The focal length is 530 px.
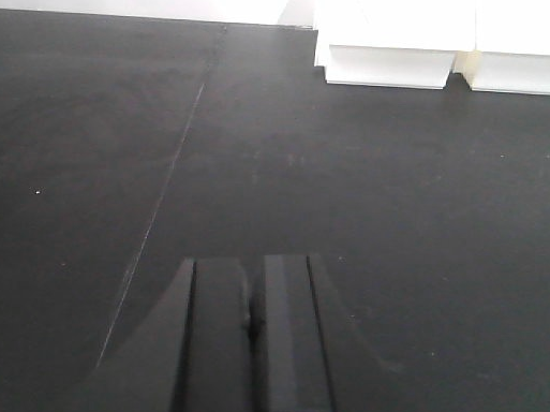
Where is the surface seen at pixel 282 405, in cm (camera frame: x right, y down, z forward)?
(0.1, 2.7, 7.5)

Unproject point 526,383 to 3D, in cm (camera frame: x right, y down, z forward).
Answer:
(13.0, 9.1, 29.0)

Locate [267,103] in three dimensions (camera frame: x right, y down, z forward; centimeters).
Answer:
(-0.8, -10.5, 53.7)

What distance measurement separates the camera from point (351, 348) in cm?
8.5

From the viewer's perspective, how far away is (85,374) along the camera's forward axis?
27.3 cm

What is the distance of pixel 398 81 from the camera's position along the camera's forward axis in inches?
22.81

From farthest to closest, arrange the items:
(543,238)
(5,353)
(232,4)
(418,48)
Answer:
(232,4), (418,48), (543,238), (5,353)

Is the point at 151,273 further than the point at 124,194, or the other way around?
the point at 124,194

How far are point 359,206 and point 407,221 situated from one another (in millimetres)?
36

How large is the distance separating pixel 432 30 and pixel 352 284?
0.332m

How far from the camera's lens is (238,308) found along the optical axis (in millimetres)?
95

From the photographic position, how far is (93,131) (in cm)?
47.1

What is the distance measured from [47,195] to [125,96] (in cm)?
17.9

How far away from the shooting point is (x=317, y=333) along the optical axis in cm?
8.9

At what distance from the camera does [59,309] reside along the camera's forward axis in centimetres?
30.6

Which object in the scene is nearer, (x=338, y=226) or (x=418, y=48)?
(x=338, y=226)

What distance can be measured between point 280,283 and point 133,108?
0.449 meters

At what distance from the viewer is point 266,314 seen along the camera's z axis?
3.63 inches

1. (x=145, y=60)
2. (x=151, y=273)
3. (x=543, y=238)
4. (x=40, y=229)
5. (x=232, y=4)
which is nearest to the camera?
(x=151, y=273)

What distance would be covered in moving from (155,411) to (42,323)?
26.0 cm

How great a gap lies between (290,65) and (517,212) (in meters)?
0.318

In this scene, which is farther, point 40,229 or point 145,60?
point 145,60

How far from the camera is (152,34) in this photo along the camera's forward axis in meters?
0.684
